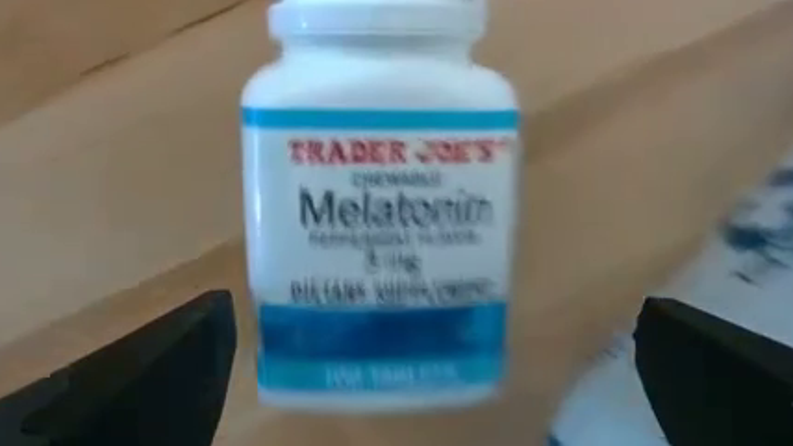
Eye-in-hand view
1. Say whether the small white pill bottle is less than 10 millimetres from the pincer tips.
no
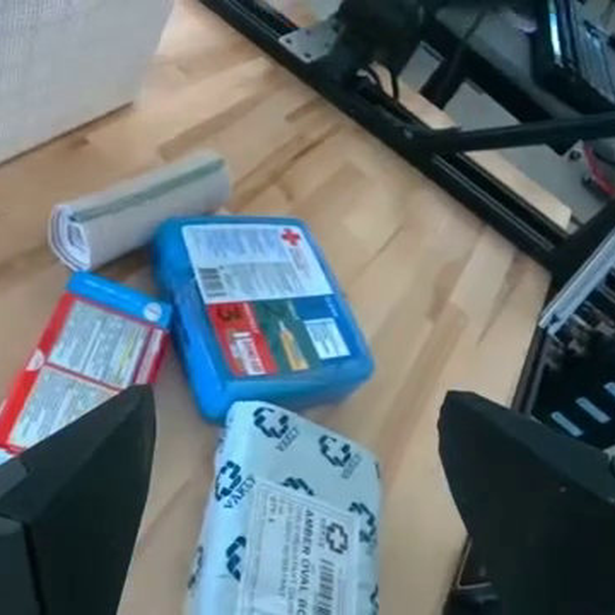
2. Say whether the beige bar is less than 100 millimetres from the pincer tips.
no
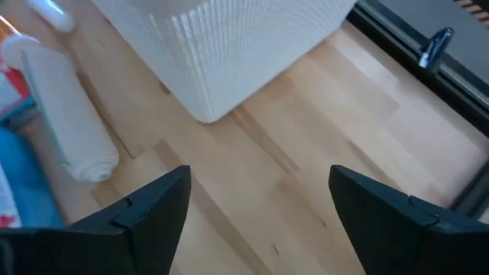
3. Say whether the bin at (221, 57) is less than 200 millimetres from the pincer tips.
yes
